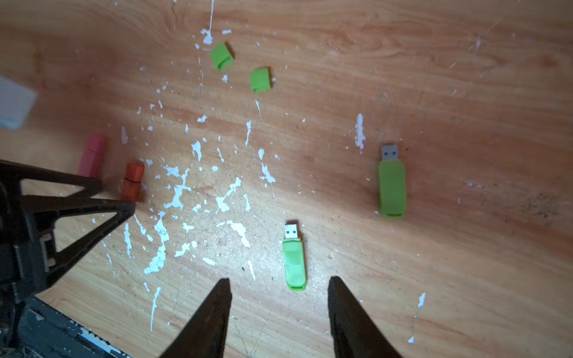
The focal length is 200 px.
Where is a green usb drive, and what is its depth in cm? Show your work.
Location: (391, 167)
Edges: (379, 182), (405, 181)
Apparent size = √((405 - 379)² + (182 - 181)²) = 26 px
True size ≈ 2.0 cm
Distance = focal length · true size / apparent size = 200 · 2.0 / 26 = 15.4 cm
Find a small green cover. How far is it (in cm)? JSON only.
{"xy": [221, 57], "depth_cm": 19.5}
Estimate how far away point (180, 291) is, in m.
0.218
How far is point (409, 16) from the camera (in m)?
0.166
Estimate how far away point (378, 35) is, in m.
0.171
